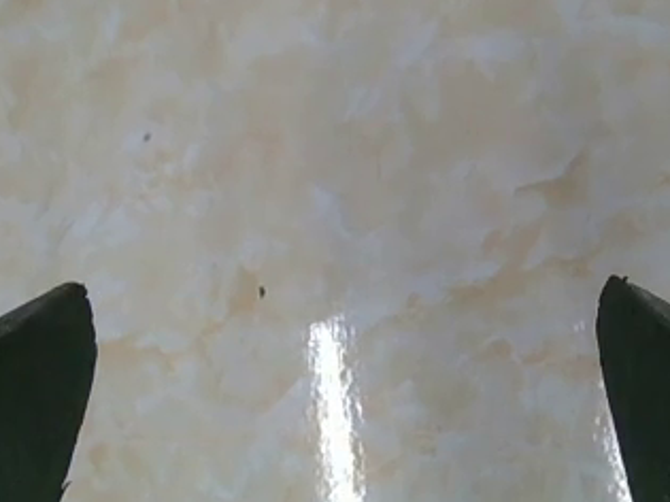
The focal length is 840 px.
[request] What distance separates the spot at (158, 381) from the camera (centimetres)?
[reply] 38 cm.
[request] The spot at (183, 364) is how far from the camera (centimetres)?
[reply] 37 cm.
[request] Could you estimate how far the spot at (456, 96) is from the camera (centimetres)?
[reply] 30 cm.
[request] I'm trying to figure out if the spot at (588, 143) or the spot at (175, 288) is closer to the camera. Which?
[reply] The spot at (588, 143).
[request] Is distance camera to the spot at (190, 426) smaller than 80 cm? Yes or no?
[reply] Yes.
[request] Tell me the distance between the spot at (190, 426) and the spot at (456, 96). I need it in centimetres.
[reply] 18 cm.
